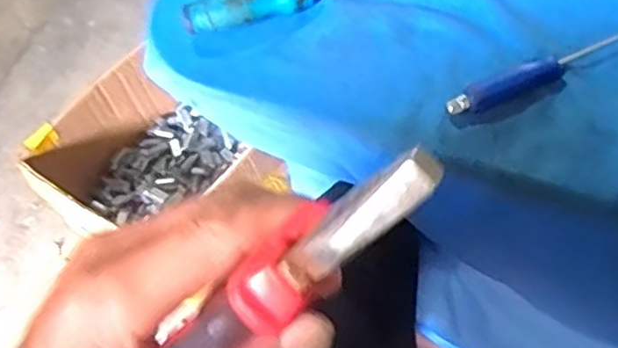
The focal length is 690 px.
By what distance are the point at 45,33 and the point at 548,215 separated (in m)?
1.363

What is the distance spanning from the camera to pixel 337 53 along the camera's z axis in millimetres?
552

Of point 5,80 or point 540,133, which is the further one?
point 5,80

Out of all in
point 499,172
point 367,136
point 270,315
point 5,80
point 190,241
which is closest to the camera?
point 270,315

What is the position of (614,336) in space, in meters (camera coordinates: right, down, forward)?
(0.266, 0.142, 0.588)

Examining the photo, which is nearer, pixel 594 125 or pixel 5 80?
pixel 594 125

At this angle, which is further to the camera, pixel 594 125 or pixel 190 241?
pixel 594 125

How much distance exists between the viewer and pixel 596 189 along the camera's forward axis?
0.443 meters

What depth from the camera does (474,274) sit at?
2.240 ft

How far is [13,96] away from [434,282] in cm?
108.2

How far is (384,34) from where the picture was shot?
55.0 centimetres

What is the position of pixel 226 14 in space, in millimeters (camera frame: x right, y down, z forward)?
(-65, -127, 561)

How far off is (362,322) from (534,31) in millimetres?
276

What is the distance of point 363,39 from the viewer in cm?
55.2

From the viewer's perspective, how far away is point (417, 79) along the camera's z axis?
0.521 metres

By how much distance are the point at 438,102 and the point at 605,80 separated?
0.125m

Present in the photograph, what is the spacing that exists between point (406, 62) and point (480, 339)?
1.138ft

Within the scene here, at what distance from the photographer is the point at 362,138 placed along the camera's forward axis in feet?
1.715

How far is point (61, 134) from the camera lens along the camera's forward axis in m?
1.225

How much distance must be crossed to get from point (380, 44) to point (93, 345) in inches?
14.58

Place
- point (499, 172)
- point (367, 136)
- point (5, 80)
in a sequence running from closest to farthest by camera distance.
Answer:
point (499, 172)
point (367, 136)
point (5, 80)

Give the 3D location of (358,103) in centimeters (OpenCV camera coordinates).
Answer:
(3.9, -5.4, 52.9)

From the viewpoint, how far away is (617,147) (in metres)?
0.455
